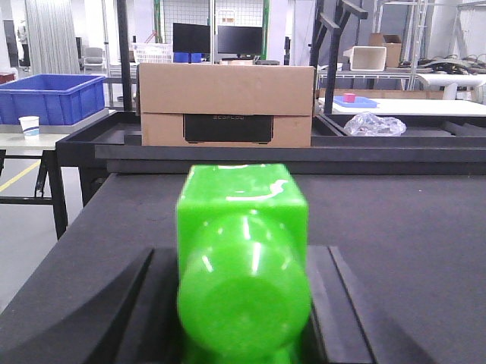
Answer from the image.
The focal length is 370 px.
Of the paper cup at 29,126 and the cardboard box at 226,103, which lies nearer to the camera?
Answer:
The cardboard box is the nearer one.
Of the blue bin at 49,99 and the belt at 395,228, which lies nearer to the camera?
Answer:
The belt is the nearer one.
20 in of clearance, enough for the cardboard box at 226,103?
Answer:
Yes
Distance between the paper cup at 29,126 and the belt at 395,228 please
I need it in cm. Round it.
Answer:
Around 123 cm, point to point.
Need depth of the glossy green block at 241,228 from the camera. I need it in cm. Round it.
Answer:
About 8 cm.
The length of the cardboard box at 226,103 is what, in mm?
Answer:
around 440 mm
